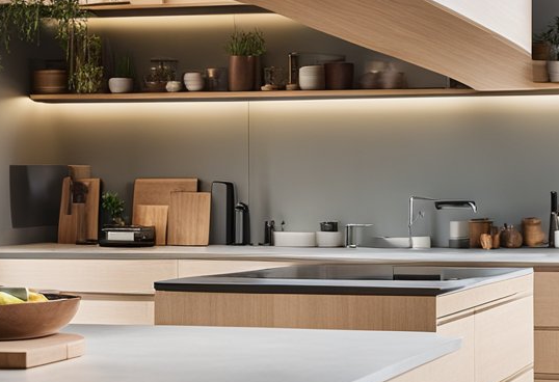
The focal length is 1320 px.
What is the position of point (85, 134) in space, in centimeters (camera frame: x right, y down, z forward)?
(-105, -31, 724)

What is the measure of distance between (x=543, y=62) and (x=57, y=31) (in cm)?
245

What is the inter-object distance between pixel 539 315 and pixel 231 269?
4.63 ft

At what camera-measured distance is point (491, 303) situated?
4.11m

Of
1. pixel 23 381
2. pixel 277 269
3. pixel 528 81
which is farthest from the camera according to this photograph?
pixel 528 81

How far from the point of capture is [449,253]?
239 inches

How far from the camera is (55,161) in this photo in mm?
7232

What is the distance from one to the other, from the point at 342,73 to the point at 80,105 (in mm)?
1532

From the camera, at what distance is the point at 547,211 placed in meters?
6.49

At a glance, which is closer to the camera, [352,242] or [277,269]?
[277,269]

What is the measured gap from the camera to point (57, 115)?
7.23 m

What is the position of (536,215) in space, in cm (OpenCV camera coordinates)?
(127, 12, 650)

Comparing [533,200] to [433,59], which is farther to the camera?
[533,200]

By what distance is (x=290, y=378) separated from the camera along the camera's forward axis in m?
2.38

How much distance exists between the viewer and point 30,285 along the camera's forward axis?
6.31 meters

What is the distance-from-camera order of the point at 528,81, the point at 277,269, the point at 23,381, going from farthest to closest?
1. the point at 528,81
2. the point at 277,269
3. the point at 23,381

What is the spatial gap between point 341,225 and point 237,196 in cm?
58

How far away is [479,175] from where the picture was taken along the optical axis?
6590mm

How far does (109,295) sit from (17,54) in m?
1.45

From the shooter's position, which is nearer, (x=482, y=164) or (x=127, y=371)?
(x=127, y=371)

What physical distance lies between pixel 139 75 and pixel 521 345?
3357 mm

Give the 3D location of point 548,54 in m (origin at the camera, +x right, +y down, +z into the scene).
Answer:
(1.28, -0.65, 6.25)

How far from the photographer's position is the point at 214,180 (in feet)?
22.9
